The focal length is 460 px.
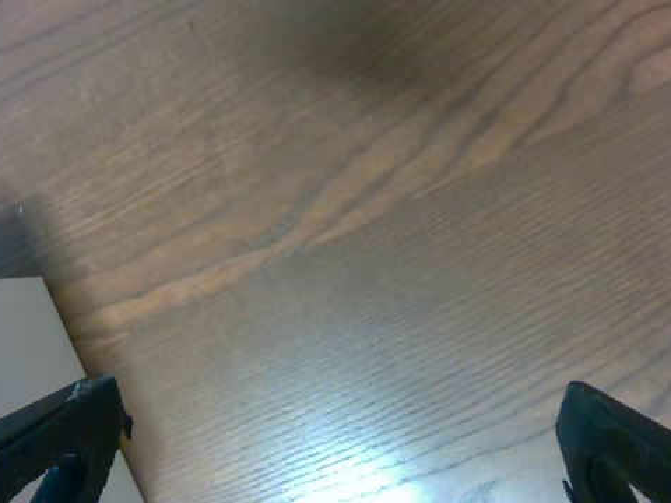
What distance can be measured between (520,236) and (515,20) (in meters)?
0.137

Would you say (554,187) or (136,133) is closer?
(554,187)

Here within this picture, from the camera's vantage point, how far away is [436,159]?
290 mm

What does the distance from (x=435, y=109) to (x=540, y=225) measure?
9.8 centimetres

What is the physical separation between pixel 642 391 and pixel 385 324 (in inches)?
6.29

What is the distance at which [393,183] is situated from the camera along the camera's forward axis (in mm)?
294

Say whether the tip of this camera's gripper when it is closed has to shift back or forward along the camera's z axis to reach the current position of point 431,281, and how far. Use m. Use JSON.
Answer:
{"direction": "forward", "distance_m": 0.195}

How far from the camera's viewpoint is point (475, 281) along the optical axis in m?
0.286

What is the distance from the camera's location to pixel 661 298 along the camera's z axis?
272 millimetres

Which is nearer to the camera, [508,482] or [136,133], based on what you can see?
[508,482]

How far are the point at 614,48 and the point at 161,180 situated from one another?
305 millimetres

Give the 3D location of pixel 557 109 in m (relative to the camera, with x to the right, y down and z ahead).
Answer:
(0.138, -0.088, 0.281)

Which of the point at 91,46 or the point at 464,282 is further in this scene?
the point at 91,46

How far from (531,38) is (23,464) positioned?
0.321 metres

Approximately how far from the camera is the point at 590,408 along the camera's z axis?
84mm

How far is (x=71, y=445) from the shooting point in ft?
0.262

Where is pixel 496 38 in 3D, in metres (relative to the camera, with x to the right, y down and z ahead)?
(0.103, -0.135, 0.286)

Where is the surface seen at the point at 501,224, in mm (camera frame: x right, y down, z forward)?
(104, -17, 284)

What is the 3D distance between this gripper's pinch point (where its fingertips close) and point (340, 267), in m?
0.204

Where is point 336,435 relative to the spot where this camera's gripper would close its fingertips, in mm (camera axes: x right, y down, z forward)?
(1, 86, 202)

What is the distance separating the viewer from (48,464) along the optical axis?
74 millimetres

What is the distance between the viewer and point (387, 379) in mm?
293

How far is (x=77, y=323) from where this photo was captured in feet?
1.056

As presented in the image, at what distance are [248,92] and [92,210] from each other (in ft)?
0.455

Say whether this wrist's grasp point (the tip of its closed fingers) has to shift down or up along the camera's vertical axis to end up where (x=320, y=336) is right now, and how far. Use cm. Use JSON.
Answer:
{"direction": "down", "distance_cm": 2.1}
